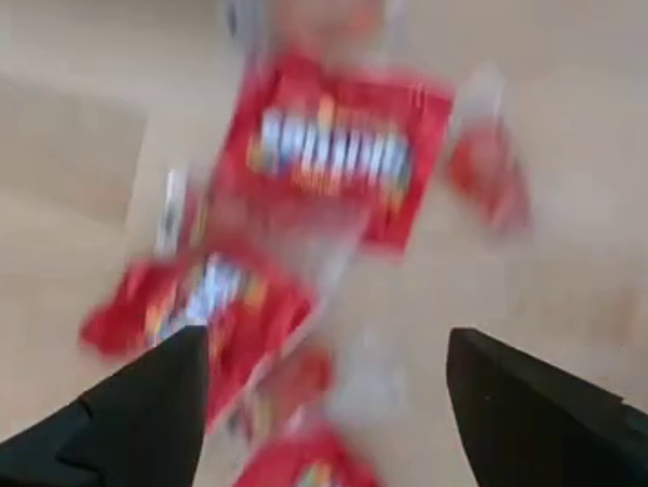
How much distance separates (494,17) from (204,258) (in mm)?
150

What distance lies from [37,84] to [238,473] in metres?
0.180

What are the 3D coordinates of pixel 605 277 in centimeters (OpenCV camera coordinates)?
(11.7, 1.4, 25.7)

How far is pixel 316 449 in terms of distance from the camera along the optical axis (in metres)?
0.247

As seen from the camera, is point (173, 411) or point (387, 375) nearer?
point (173, 411)

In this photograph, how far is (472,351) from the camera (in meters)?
0.096

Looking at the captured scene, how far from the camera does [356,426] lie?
0.254m

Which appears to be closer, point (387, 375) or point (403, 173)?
point (403, 173)

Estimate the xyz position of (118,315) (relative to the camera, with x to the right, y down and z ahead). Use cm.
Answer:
(-8.3, 2.9, 23.1)

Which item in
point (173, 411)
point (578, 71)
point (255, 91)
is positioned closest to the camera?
point (173, 411)

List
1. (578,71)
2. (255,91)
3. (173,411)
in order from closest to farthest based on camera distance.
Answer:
(173,411), (255,91), (578,71)

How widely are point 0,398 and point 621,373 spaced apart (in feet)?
0.867

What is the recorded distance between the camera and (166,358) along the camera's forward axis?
0.086m

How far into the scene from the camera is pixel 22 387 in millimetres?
236

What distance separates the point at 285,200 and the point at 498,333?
10.7 centimetres

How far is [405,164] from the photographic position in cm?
23.1

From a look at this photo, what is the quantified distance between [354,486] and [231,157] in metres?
0.145

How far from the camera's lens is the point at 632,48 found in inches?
9.72

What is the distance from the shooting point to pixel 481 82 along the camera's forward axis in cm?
24.2

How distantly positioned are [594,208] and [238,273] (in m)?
0.149

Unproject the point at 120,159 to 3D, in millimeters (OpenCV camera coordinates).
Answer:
(-81, -34, 229)

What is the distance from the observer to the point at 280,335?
232 mm

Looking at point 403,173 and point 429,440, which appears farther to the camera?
point 429,440
